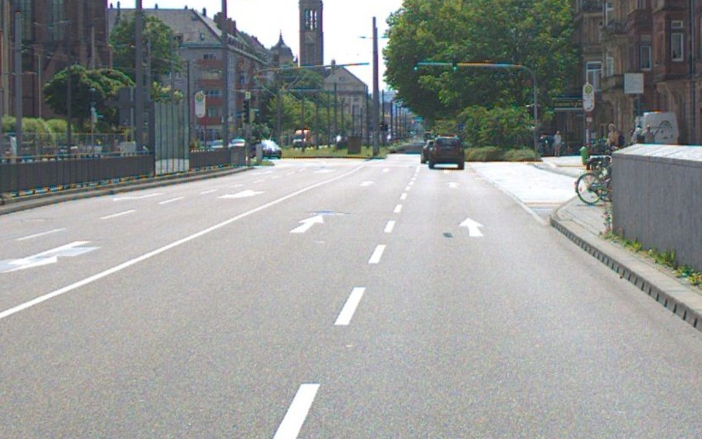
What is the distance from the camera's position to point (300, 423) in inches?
304

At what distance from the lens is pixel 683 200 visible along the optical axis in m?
15.5

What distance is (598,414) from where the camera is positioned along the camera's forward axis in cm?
788

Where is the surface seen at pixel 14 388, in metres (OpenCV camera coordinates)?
(-2.07, 0.99, 8.76)

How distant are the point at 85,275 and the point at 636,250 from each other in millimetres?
7115

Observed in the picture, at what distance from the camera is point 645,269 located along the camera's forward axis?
51.5ft

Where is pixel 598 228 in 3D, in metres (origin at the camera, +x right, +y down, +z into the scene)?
(4.13, 0.14, 22.81)

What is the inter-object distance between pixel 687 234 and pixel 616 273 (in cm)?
125

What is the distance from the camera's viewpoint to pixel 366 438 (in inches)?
291

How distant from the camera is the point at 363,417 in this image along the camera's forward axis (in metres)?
8.02

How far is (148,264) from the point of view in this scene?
56.5 ft

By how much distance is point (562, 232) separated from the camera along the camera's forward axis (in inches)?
948

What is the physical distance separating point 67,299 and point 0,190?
21.0 m

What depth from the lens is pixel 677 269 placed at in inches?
612

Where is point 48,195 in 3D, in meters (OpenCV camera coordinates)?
(-8.03, -0.64, 37.40)
